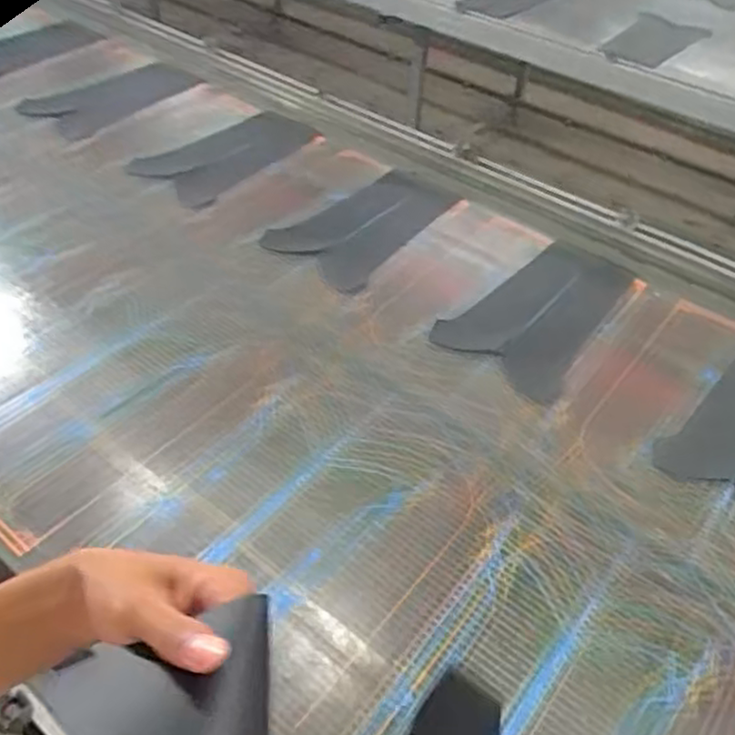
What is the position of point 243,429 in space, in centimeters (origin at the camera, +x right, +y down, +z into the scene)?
(-17.5, 8.8, 102.0)

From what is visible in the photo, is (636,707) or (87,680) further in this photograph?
(636,707)

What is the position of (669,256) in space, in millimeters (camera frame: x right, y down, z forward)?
(567, -207, 1358)

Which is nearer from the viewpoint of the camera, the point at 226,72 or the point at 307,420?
the point at 307,420

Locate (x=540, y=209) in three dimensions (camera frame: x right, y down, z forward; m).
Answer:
(0.332, -0.303, 1.391)

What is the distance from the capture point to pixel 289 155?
4.905ft

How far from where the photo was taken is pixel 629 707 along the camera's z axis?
2.577 feet

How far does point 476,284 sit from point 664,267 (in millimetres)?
357

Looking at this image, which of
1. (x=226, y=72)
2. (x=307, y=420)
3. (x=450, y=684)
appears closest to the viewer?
(x=450, y=684)

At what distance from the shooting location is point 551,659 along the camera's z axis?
81.9cm

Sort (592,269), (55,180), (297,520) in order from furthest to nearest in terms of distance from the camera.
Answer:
(55,180) → (592,269) → (297,520)

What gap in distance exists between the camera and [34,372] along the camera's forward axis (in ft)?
3.593

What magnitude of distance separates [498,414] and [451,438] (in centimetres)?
8.6

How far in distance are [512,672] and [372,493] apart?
0.910ft

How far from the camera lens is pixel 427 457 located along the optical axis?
1.001 m

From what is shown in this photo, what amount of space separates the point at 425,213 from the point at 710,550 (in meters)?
0.779

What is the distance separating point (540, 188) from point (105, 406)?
35.67 inches

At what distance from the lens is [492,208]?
4.587 ft

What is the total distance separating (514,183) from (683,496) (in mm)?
698

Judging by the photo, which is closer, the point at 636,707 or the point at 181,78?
the point at 636,707

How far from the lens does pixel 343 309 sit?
120.6 cm

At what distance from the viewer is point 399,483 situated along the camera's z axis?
0.971 meters

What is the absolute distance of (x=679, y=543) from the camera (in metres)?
0.927
